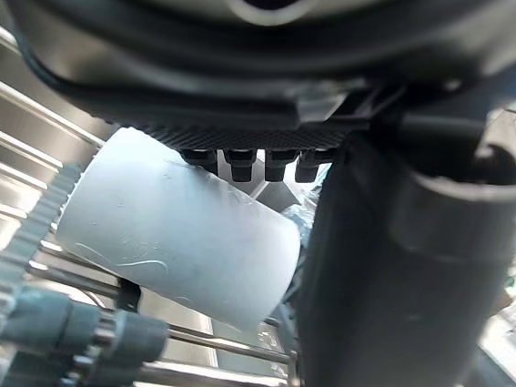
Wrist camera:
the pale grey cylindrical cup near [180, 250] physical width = 5.6cm
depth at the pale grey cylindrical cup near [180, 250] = 11.3cm
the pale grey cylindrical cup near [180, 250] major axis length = 9.9cm
